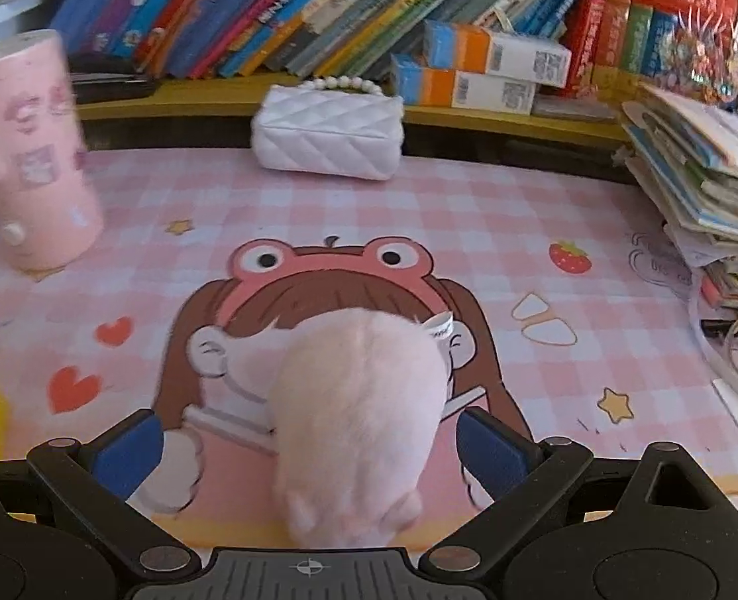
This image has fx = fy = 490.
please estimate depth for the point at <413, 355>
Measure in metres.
About 0.196 m
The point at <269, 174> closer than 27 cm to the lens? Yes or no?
No
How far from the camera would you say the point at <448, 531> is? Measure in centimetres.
About 21.0 cm
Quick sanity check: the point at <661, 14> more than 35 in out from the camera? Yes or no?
No
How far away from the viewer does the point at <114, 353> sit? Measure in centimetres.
About 26.1 cm
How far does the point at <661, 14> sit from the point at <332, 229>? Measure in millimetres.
About 493 mm
